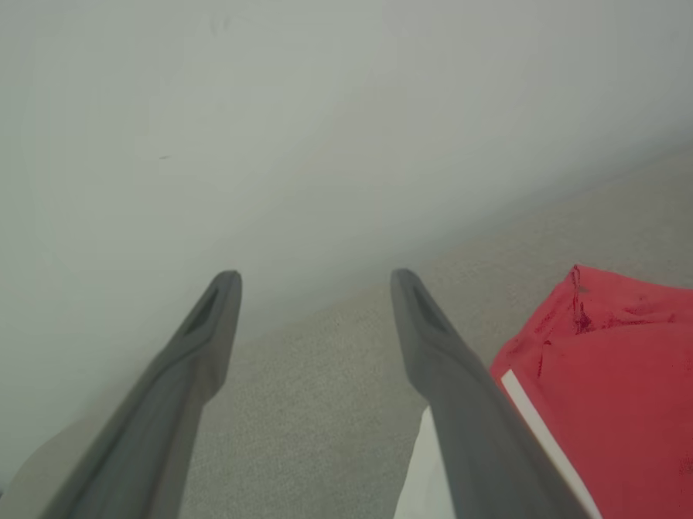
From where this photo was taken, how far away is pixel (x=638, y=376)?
about 22.7 cm
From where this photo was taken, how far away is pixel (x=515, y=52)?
about 41.1 cm
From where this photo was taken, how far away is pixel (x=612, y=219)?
about 38.1 cm
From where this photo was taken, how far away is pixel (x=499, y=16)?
about 38.3 cm
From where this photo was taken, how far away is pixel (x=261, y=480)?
about 27.1 cm
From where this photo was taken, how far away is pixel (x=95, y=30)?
about 30.5 cm
